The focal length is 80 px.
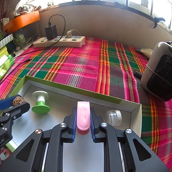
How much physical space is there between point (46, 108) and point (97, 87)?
0.11 m

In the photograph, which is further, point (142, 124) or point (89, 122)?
point (142, 124)

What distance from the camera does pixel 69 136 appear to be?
0.212 ft

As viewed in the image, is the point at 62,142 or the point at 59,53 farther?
the point at 59,53

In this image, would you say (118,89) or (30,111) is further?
(118,89)

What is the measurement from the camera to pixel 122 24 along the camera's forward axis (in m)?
0.29

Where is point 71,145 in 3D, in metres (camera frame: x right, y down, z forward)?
(-0.022, 0.094, 0.102)

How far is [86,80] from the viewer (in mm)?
185

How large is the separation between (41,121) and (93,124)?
10.1cm

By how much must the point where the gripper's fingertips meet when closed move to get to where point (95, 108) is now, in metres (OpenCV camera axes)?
(0.022, 0.000, 0.014)

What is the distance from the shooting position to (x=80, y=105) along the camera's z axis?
112 millimetres

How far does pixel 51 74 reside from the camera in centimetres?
19.4

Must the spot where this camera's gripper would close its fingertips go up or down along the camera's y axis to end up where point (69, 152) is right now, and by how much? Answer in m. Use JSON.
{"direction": "down", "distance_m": 0.063}

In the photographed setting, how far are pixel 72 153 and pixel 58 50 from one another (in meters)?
0.31

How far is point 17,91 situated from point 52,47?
244 millimetres

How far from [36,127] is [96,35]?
463mm

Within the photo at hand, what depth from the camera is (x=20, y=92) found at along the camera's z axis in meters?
0.14

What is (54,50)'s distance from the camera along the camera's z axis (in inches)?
10.97

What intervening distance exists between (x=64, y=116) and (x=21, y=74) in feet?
0.66

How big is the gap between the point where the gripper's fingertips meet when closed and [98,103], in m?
0.03

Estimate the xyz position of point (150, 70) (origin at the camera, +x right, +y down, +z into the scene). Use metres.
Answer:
(0.139, -0.035, 0.132)

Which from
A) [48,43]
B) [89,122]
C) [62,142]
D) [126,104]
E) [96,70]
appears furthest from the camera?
[48,43]

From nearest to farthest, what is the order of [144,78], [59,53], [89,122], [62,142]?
[62,142] < [89,122] < [144,78] < [59,53]

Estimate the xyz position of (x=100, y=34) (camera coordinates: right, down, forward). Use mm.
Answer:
(82, -273, 369)

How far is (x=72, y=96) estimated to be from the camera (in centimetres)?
14.9

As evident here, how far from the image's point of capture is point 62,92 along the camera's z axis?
0.15 meters

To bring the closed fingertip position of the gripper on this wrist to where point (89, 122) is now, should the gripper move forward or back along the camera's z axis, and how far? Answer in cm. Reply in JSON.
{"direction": "back", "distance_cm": 3.3}
